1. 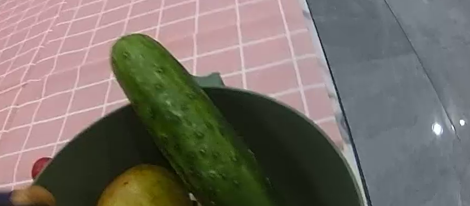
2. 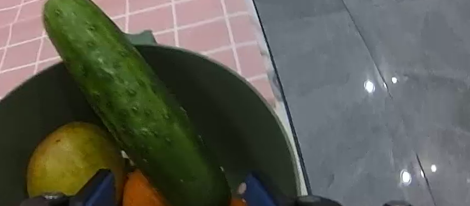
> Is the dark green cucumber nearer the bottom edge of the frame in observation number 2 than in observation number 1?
no
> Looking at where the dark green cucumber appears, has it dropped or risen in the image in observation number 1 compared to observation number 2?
dropped
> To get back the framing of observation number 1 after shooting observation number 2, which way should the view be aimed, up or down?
up
